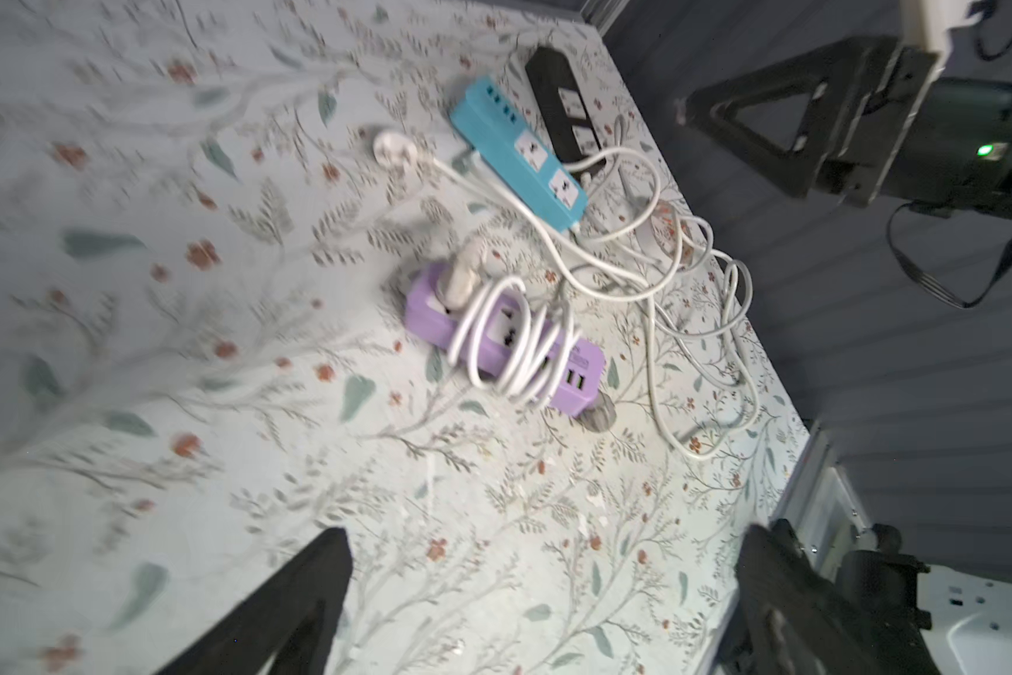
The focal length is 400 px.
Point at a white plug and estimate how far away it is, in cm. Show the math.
Pixel: (396, 149)
Endpoints: (372, 144), (418, 154)
Size in the image = sqrt((418 - 372)**2 + (154 - 144)**2) = 47 px
Actual size ~ 3.7 cm
Depth = focal length * actual size / size in the image = 400 * 3.7 / 47 = 31.5 cm
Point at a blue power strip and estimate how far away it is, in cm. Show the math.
Pixel: (485, 116)
Endpoints: (498, 175), (539, 140)
Size in the image = sqrt((539 - 498)**2 + (175 - 140)**2) = 54 px
Actual size ~ 5.5 cm
Depth = focal length * actual size / size in the image = 400 * 5.5 / 54 = 40.7 cm
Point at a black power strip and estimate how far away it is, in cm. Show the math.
Pixel: (563, 109)
Endpoints: (540, 47), (581, 159)
Size in the image = sqrt((581 - 540)**2 + (159 - 47)**2) = 119 px
Actual size ~ 14.7 cm
Depth = focal length * actual size / size in the image = 400 * 14.7 / 119 = 49.4 cm
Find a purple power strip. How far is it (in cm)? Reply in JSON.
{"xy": [431, 321], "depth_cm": 28.9}
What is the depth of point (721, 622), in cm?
39.7
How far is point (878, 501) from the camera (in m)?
0.614
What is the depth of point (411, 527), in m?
0.269
